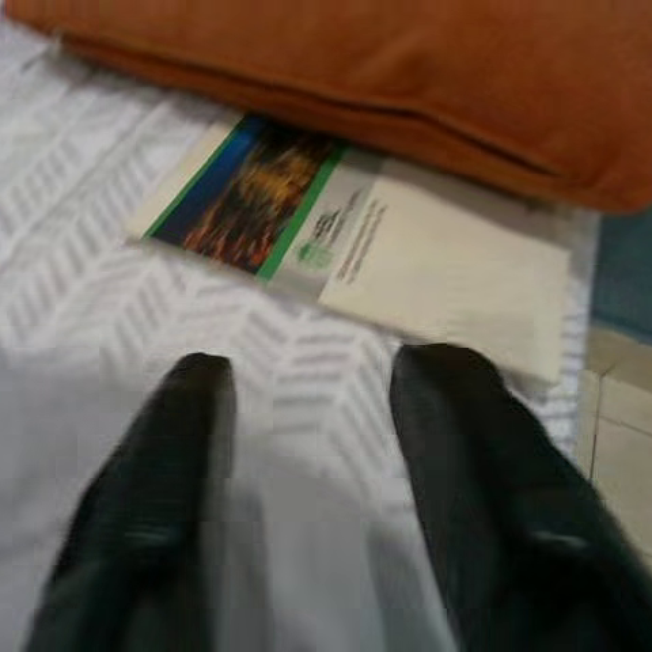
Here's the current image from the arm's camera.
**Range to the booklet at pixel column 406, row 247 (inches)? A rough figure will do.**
14 in

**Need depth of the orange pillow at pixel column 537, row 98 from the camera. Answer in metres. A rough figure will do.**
0.33 m

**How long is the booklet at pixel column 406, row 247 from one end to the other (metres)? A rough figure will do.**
0.28 m

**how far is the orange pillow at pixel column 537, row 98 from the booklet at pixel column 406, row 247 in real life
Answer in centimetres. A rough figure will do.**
12 cm

